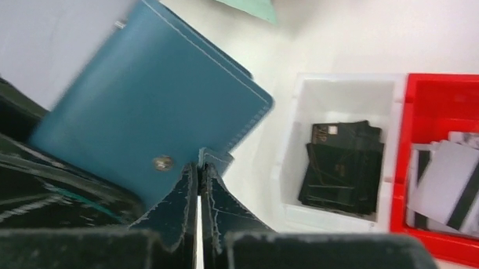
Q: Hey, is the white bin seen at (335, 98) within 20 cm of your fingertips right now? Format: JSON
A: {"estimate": false}
